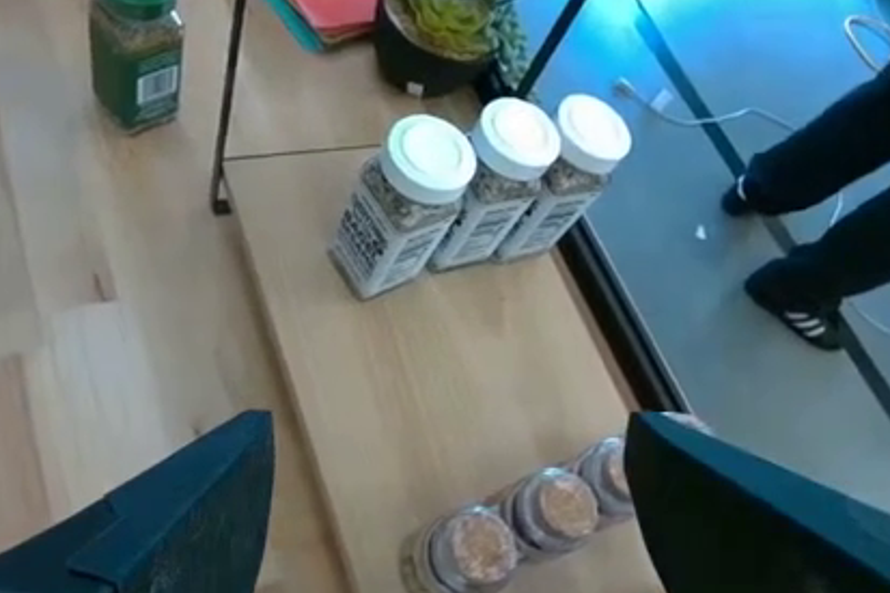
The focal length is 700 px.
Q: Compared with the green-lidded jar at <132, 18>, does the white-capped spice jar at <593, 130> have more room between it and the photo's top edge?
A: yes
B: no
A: A: yes
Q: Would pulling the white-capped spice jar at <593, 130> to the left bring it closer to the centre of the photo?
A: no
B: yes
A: B: yes
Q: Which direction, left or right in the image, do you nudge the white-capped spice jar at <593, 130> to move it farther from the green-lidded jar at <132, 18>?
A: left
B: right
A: B: right
